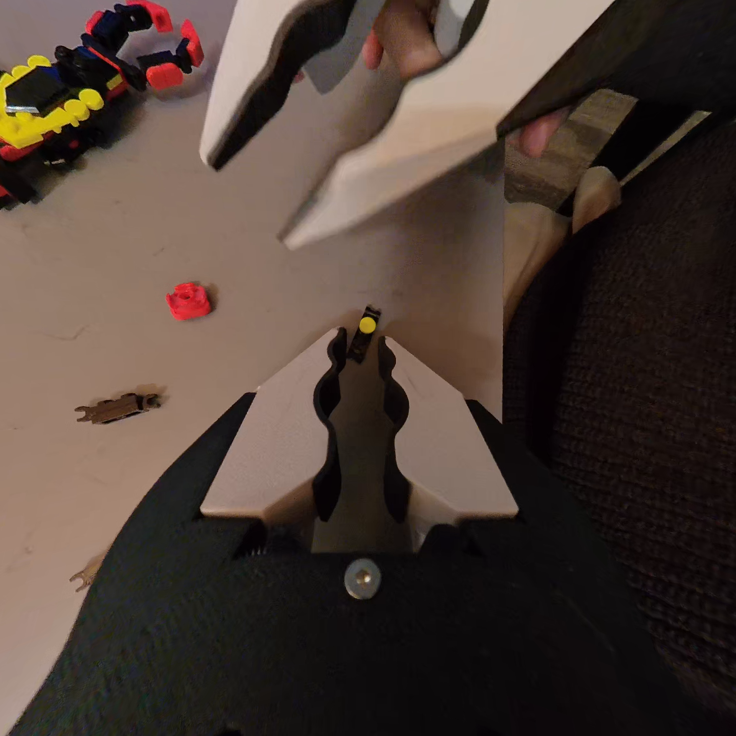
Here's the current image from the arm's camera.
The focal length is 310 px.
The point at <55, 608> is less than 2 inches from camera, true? Nope
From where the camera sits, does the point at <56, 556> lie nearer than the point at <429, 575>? Nope
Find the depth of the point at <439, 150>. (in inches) 3 inches
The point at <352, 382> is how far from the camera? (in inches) 6 inches
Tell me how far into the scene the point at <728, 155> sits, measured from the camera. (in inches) 6 inches
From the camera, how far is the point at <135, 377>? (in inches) 5 inches
